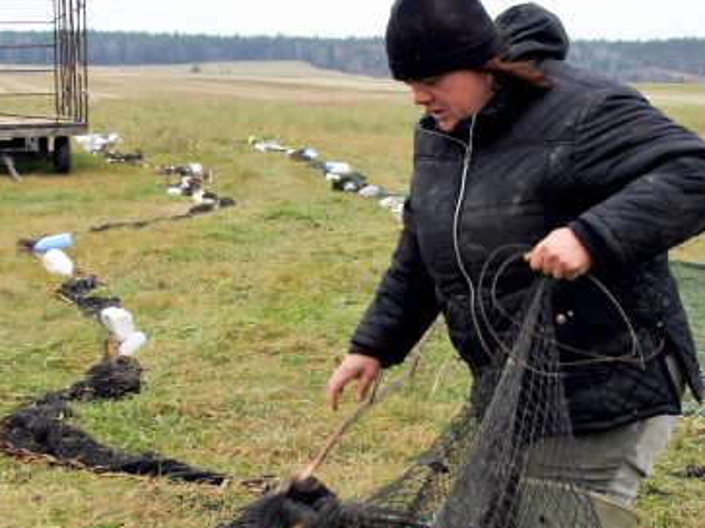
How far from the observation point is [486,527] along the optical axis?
2.90m

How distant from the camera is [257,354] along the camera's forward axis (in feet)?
25.5

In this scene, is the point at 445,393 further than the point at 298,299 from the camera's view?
No

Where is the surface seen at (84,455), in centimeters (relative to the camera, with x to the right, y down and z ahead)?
(-121, 86, 578)

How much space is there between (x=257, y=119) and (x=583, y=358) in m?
31.2

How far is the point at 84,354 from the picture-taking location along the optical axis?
25.9 feet

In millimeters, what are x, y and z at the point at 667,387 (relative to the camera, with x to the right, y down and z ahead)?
(713, 280, 2899)

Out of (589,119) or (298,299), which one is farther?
(298,299)

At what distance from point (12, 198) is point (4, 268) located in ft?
17.2

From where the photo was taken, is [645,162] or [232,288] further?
[232,288]

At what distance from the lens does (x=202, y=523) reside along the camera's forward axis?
498cm

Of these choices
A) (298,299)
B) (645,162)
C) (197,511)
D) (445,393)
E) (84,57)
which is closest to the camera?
(645,162)

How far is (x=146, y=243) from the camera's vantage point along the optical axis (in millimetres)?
12018

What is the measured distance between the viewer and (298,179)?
1774 centimetres

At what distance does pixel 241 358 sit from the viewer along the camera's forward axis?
769 cm

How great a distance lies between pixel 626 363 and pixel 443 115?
694 millimetres

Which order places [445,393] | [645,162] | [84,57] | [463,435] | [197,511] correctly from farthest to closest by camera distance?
[84,57], [445,393], [197,511], [463,435], [645,162]

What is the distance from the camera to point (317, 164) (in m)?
20.0

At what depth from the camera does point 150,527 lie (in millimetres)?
4937

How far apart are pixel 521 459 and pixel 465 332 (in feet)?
1.13

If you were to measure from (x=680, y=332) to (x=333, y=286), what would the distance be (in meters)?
6.97

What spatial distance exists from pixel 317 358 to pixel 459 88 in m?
4.91

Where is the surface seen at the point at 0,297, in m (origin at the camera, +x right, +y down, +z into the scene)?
(-2.62, 0.26, 9.62)
